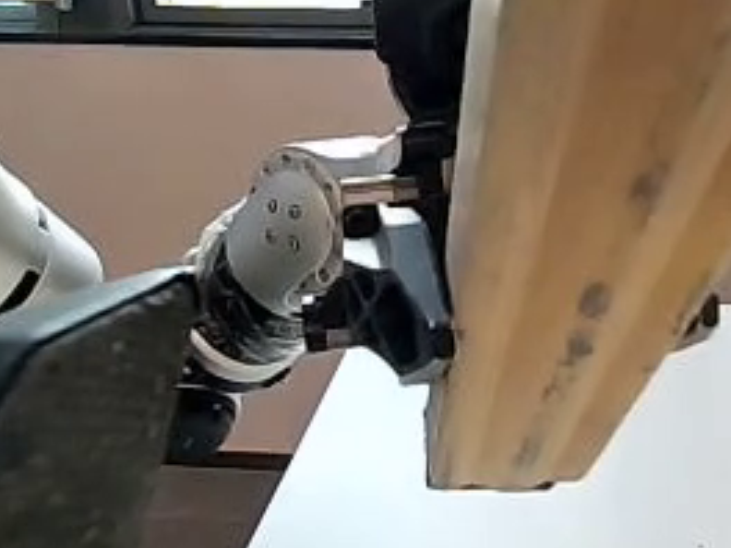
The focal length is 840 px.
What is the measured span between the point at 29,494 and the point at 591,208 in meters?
0.069

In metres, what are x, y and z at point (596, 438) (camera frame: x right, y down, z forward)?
(0.046, 0.033, 0.164)

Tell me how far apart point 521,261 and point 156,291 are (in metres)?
0.049

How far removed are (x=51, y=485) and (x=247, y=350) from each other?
283 millimetres

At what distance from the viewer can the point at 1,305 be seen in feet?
1.263

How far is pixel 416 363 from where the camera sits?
0.166 m

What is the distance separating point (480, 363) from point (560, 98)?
61 millimetres

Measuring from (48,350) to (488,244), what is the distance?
6.1 centimetres

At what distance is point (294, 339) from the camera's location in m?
0.353

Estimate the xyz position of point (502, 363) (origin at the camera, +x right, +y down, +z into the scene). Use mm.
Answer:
(23, 15, 141)

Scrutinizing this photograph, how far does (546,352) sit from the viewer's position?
5.28 inches

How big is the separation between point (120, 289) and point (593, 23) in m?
0.058

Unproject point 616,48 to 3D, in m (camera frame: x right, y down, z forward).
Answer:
(0.027, -0.025, 0.088)

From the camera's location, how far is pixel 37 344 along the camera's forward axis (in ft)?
0.254

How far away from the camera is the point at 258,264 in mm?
321

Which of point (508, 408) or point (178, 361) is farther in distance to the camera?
point (508, 408)

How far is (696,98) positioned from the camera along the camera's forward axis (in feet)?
0.297

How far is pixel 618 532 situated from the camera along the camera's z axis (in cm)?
49.8

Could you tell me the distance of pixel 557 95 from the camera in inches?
3.75
